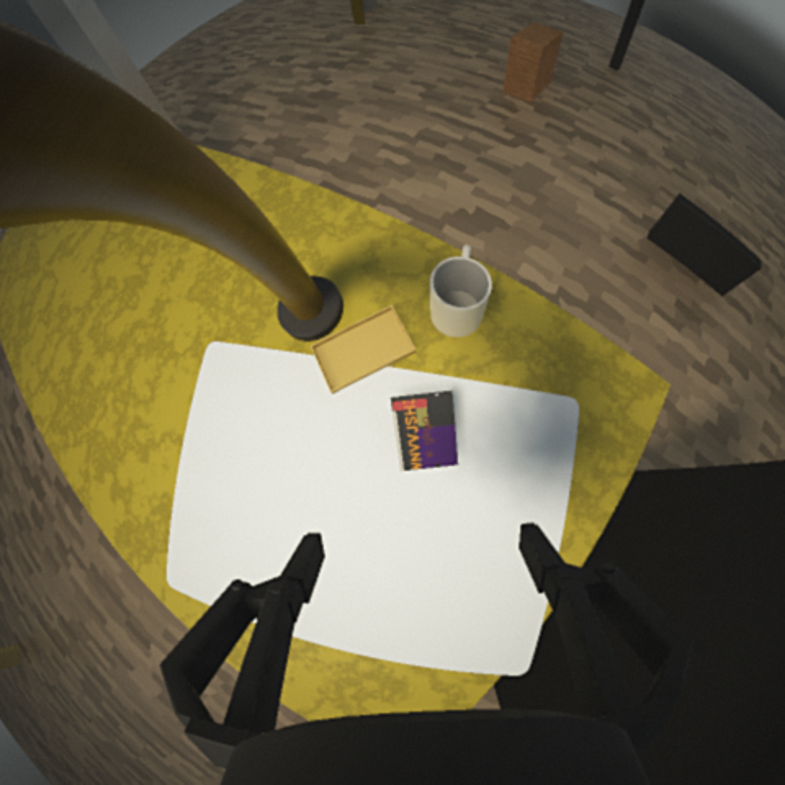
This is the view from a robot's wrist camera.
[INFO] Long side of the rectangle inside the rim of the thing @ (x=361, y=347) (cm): 11.3 cm
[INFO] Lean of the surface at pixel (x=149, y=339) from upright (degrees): 90 deg
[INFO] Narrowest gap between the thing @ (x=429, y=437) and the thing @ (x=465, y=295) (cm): 7.8 cm
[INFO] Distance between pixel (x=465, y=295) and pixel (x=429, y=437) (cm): 19.2 cm
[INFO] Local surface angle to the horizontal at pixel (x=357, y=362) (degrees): 0 deg
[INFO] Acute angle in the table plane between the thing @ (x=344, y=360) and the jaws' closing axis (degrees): 24 deg
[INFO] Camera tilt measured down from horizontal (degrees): 77 deg
